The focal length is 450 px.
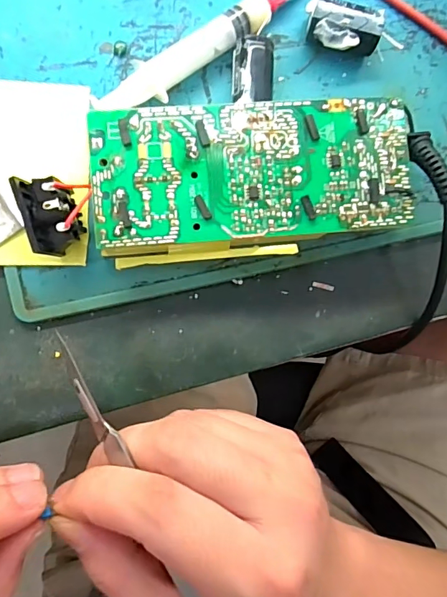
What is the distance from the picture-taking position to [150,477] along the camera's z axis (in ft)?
0.47

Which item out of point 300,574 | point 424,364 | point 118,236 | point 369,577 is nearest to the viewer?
point 300,574

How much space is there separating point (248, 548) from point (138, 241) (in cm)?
11.7

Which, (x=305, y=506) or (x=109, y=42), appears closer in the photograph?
(x=305, y=506)

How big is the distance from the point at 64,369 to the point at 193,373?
0.190 feet

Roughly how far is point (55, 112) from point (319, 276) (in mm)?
142

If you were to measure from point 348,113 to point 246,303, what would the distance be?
0.09 metres

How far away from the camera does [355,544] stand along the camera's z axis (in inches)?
8.30

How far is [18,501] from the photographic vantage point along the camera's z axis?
14.6cm

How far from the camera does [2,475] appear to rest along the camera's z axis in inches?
6.21

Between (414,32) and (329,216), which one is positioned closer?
(329,216)

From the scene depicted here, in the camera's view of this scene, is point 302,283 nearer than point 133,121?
No

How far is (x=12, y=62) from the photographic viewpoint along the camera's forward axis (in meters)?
0.20

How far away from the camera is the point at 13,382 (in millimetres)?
197

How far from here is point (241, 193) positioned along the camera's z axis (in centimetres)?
18.4

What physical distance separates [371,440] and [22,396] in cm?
38.7

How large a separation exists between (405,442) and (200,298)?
0.36 meters

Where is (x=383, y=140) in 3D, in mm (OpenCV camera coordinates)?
(68, -67, 190)

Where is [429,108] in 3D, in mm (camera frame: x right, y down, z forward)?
(100, -92, 217)

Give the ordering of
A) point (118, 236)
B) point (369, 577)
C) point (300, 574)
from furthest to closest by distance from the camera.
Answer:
point (369, 577), point (118, 236), point (300, 574)

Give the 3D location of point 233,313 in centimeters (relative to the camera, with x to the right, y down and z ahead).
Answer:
(0.5, 0.7, 20.7)

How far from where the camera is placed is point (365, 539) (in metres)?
0.22

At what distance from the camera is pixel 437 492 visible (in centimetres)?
44.4
